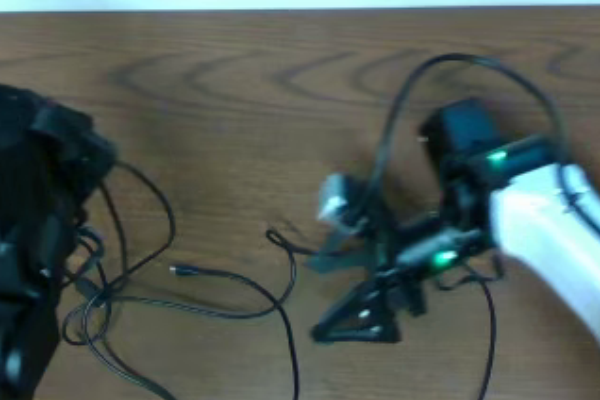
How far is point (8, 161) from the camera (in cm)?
42.6
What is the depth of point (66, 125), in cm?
53.1
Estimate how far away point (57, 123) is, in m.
0.530
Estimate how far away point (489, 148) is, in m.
0.724
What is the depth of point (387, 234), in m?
0.764
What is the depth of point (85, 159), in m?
0.548
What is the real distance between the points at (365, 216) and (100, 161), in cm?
33.8
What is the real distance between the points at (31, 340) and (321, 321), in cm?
36.9
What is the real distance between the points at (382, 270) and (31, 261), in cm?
34.6
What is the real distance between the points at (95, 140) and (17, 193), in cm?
11.1
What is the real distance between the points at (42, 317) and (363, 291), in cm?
34.1
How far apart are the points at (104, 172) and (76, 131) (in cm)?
3.3
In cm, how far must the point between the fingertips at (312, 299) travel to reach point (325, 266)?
4.9
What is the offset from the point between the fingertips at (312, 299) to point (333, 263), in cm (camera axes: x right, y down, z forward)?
2.1, -3.6, 3.2
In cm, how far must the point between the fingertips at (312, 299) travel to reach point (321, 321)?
5.6
